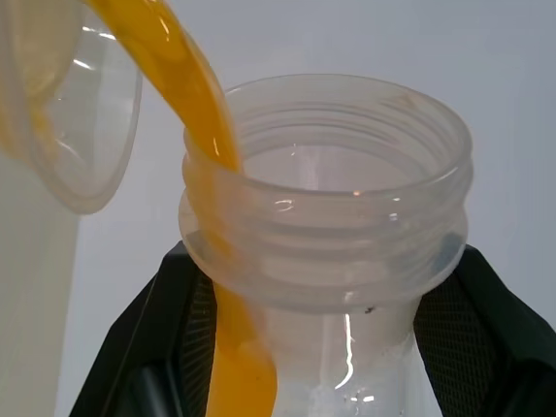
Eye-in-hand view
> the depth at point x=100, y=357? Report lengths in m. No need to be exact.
0.06m
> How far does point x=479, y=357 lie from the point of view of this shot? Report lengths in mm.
66mm
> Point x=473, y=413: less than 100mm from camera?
Yes
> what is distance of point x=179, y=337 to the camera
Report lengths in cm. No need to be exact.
6cm
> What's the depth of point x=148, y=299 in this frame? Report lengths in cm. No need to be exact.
7cm
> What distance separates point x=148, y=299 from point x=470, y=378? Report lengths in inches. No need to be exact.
2in
